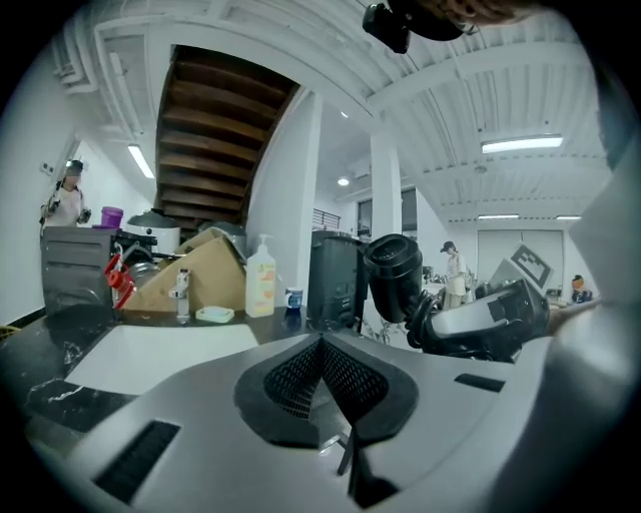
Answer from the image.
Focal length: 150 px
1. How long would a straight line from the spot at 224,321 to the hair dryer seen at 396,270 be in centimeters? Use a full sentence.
The distance from the spot at 224,321 to the hair dryer seen at 396,270 is 52.1 centimetres.
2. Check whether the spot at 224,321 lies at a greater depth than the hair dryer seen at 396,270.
Yes
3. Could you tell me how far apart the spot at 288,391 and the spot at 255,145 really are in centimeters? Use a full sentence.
The segment joining the spot at 288,391 and the spot at 255,145 has a length of 218.8 centimetres.
